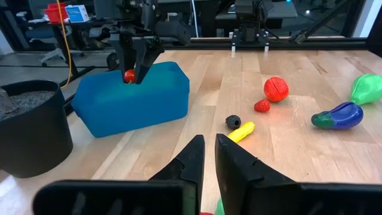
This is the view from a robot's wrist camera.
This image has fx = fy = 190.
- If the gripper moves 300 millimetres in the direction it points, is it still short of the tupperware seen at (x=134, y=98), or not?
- no
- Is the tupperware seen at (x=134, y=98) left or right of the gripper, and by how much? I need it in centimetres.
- left 10.2 centimetres
